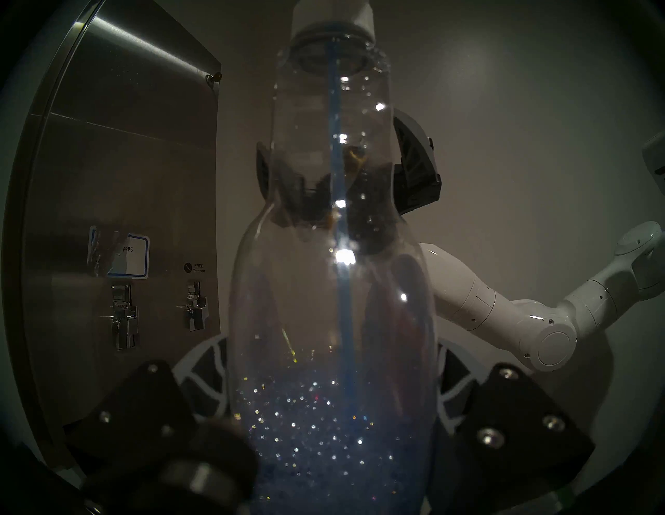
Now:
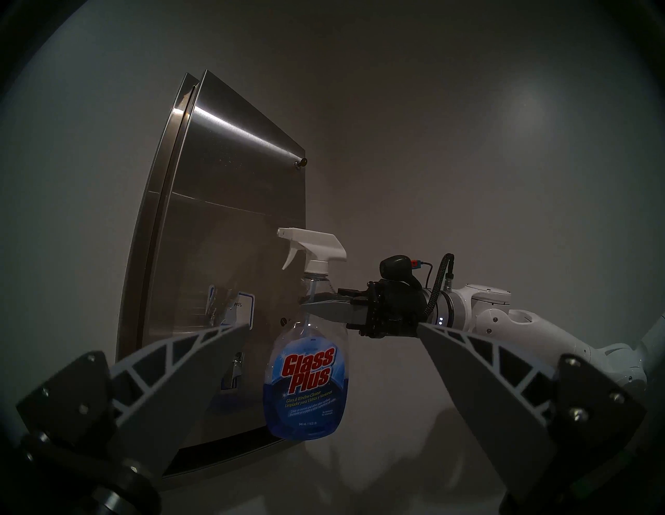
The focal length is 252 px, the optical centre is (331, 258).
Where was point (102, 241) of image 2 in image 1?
out of view
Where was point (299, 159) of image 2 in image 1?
[212, 74]
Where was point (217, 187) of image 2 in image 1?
[104, 103]
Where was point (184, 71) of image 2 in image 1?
out of view
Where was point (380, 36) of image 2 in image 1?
out of view
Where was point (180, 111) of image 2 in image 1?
[81, 24]
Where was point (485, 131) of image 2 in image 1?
[421, 75]
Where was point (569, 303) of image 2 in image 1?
[480, 253]
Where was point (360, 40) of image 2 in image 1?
out of view
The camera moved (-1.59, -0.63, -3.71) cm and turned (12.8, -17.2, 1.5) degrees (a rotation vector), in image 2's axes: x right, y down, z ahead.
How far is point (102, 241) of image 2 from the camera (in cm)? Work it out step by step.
Match in image 1: out of view, so can't triangulate
Depth by eye ≈ 28.8 cm
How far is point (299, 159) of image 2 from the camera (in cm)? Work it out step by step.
Match in image 1: (212, 74)
Lens distortion: too large to triangulate
Depth by eye ≈ 62.8 cm
